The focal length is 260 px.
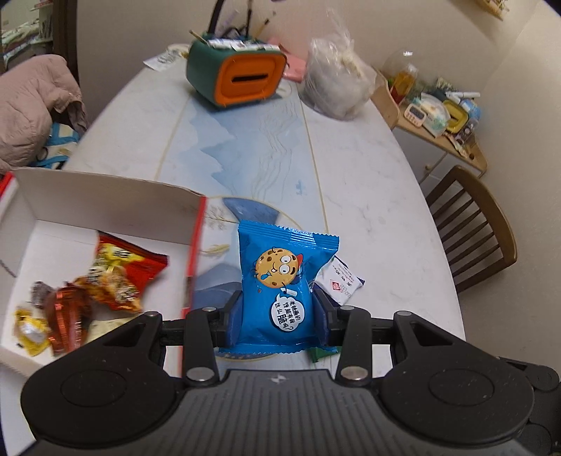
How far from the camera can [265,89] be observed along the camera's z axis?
0.560 m

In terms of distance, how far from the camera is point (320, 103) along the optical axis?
63.6 centimetres

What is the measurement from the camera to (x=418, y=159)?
86.8 cm

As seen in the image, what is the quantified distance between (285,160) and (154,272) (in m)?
0.328

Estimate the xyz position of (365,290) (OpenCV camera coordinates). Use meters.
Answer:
(0.138, 0.089, 0.391)

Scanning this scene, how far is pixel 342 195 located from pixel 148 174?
0.353 metres

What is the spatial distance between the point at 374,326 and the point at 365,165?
21.63 inches

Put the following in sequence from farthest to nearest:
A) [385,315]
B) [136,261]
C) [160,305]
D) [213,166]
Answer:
[213,166] → [385,315] → [160,305] → [136,261]

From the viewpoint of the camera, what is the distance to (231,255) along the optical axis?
14.04 inches

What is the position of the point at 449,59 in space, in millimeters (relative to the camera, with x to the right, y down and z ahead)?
(752, -760, 765)

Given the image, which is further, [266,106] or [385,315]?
[266,106]

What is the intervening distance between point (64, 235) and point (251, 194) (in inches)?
11.95

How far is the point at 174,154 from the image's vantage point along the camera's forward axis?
0.423 meters

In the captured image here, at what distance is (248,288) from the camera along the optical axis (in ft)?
0.468

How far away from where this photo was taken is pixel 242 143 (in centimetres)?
48.9

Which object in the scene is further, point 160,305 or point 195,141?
point 195,141

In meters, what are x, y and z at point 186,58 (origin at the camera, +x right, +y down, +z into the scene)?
(-0.284, -0.545, 0.645)

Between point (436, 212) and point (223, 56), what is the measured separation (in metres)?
1.005

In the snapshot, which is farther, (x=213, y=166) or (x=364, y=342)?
(x=213, y=166)

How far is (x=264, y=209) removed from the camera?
1.366 feet

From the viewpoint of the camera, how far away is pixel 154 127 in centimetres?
44.6

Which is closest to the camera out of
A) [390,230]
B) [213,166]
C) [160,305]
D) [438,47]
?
[160,305]

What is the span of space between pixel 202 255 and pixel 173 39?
35.92 inches
